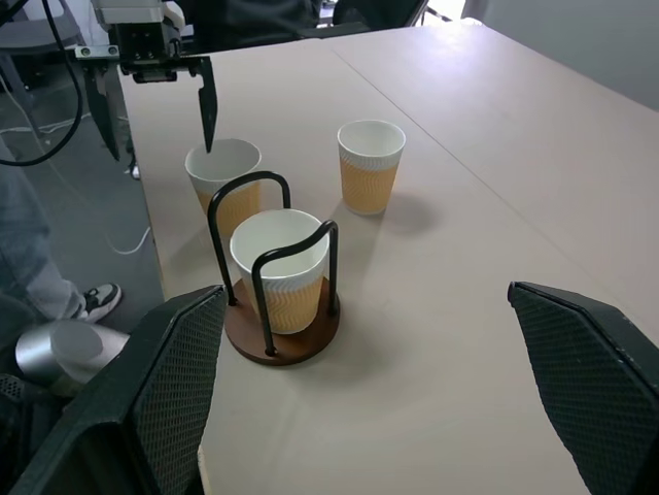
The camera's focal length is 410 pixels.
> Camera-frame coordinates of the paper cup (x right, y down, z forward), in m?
(-0.020, 0.018, 0.281)
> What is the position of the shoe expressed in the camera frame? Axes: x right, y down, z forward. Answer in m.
(-0.716, 0.152, 1.340)
